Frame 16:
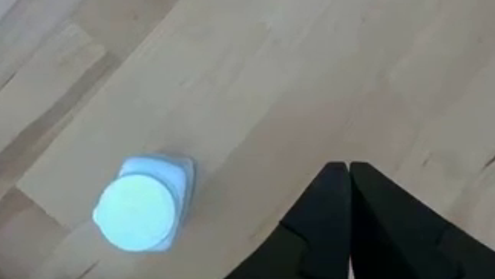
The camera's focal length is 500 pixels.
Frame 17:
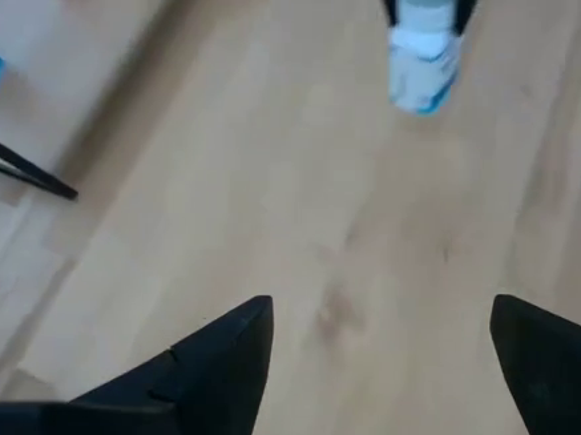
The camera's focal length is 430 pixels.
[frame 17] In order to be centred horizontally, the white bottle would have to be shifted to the left.
